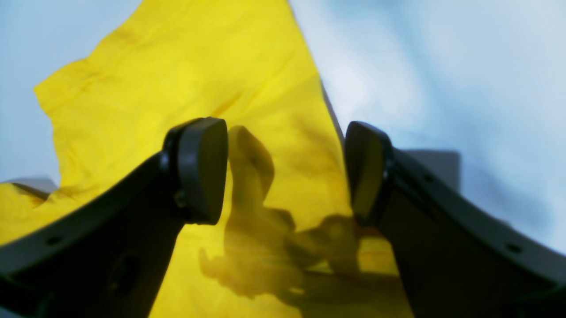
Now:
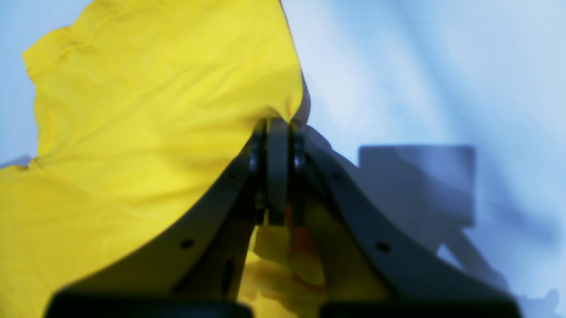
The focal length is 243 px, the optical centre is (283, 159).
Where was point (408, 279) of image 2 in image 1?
on the gripper
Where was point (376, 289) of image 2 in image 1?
on the gripper
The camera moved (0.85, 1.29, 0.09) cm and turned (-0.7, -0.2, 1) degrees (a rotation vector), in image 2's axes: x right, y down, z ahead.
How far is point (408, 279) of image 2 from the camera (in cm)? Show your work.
Match in image 1: it moves with the camera, so can't triangulate
Depth ≈ 4.9 cm
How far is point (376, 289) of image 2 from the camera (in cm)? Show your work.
Match in image 1: it moves with the camera, so can't triangulate
Depth ≈ 5.1 cm
